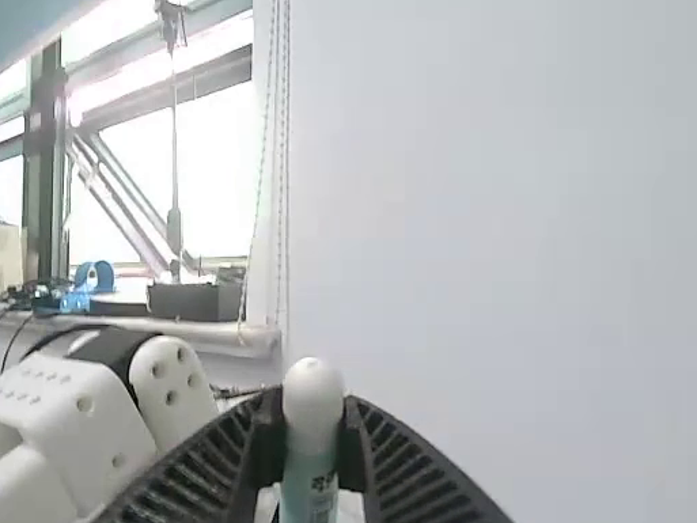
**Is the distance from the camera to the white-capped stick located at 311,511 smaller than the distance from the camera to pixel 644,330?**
Yes

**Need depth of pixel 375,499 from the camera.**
3.7 inches

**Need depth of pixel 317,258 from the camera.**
25.9 inches

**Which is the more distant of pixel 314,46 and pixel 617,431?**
Pixel 314,46

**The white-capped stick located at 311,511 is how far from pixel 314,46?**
24.1 inches

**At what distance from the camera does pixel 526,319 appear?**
20.0 inches

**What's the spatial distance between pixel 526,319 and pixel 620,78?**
7.8 inches

